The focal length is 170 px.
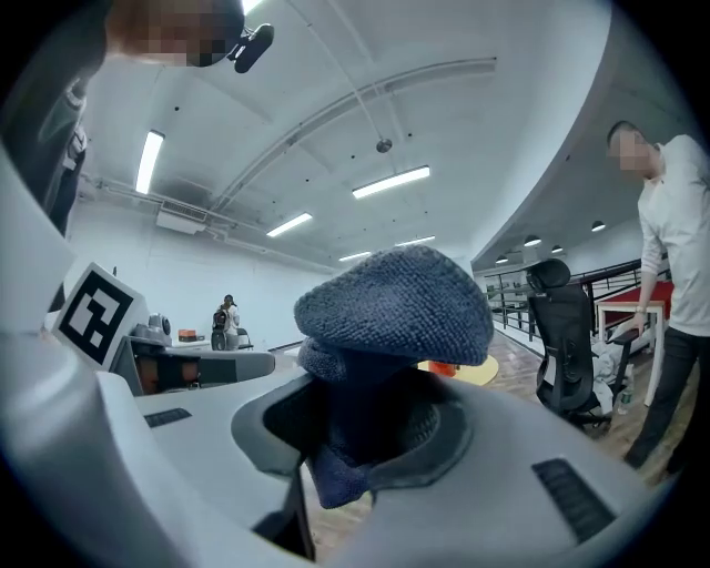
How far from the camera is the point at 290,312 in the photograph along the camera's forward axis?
17.559ft

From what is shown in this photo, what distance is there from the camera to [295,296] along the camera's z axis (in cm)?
564.4

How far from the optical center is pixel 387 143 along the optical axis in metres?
1.643
